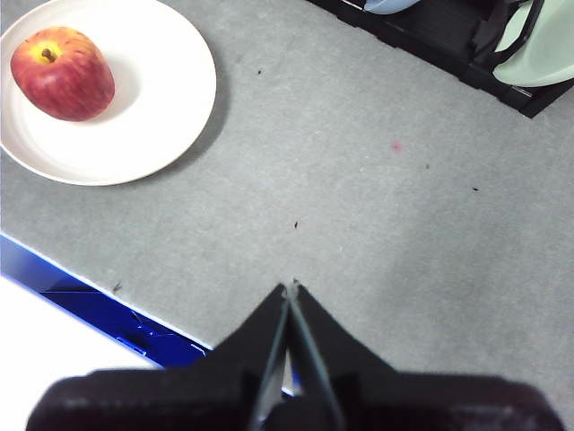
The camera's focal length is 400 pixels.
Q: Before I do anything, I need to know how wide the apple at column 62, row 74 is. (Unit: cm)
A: Probably around 6.7 cm.
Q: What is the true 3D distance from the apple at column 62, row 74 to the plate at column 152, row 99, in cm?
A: 9.3 cm or so.
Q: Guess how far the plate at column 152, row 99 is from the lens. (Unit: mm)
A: It's roughly 391 mm from the lens.
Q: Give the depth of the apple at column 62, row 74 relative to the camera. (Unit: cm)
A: Its depth is about 30.7 cm.
